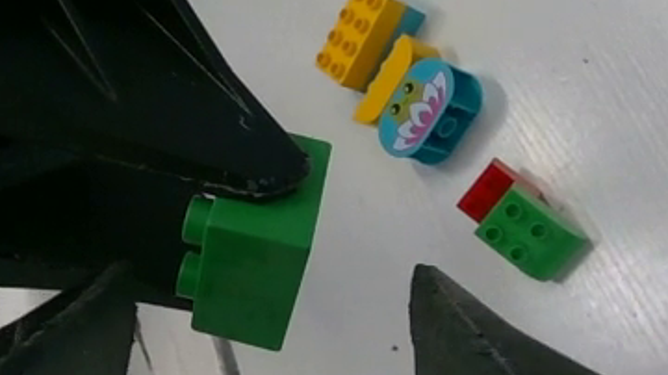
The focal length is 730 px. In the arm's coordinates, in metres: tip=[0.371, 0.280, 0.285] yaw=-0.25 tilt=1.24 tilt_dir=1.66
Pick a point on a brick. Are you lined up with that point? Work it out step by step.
Brick: at (254, 238)
Going straight down, the gripper lands at: (271, 278)
Error right in the picture: about 0.014 m, after correcting for the viewing angle (in raw pixels, the point is left of the landing spot)
Error up in the picture: about 0.005 m
Picture right, in the arm's axes = (cos(yaw), sin(yaw)) = (cos(-0.25), sin(-0.25)) = (0.969, -0.247)
Picture up, in the arm's axes = (-sin(yaw), cos(yaw)) = (0.247, 0.969)
Move = error right * picture right + error up * picture up = 0.014 * (0.969, -0.247) + 0.005 * (0.247, 0.969) = (0.015, 0.001) m
Target = tip + move = (0.371, 0.280) + (0.015, 0.001) = (0.386, 0.281) m
Length of the move = sqrt(0.015^2 + 0.001^2) = 0.015 m
Lined up (within 0.02 m)? 0.015 < 0.02, so yes
